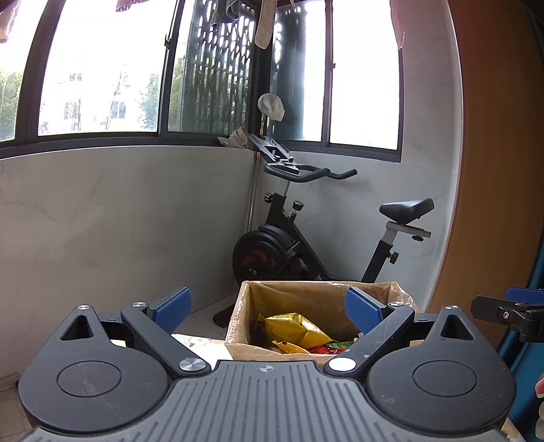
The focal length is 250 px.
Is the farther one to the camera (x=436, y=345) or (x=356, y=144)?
(x=356, y=144)

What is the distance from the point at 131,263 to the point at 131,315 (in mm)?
1175

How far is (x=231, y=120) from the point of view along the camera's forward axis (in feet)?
5.464

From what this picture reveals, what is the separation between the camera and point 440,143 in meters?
0.998

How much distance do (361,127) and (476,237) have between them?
41.16 inches

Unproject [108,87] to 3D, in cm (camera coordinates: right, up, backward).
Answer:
(-78.1, 68.3, -91.7)

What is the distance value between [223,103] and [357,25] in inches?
42.42

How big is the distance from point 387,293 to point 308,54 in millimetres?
1687

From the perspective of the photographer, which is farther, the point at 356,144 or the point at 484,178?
the point at 356,144

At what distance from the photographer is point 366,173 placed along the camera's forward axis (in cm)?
127.9

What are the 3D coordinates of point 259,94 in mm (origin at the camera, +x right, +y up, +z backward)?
(-72, 970, -1682)

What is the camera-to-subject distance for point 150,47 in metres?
1.002

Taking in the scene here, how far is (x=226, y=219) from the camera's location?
1.558 metres

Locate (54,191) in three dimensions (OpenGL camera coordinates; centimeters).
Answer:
(-83.2, 14.3, -72.1)

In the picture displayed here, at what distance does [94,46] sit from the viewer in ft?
2.495

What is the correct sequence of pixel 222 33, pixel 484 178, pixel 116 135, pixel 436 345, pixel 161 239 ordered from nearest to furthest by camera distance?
pixel 436 345
pixel 484 178
pixel 116 135
pixel 161 239
pixel 222 33

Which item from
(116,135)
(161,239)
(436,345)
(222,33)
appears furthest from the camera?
(222,33)

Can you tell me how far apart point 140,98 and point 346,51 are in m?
1.265

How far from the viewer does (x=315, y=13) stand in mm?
1347

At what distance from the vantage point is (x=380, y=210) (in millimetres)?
1026

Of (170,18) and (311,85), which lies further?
(311,85)

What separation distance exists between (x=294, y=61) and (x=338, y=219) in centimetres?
117.5

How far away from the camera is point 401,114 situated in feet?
3.892
